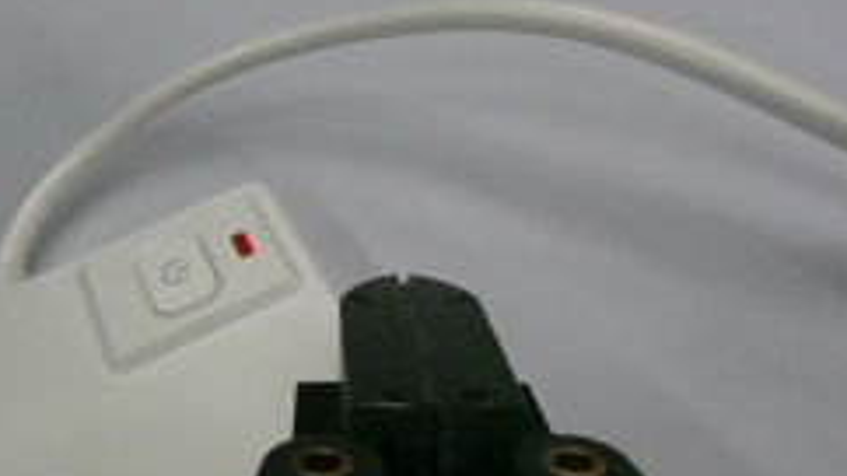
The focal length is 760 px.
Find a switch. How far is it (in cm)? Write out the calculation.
Location: (176, 271)
Endpoints: (149, 287), (206, 262)
Size in the image = √((206 − 149)² + (287 − 262)²) = 62 px
Actual size ≈ 1.2 cm
Depth = focal length × actual size ÷ size in the image = 760 × 1.2 ÷ 62 = 14.7 cm
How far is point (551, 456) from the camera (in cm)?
6.9
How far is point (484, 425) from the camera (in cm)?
7.5
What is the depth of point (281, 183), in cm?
19.4
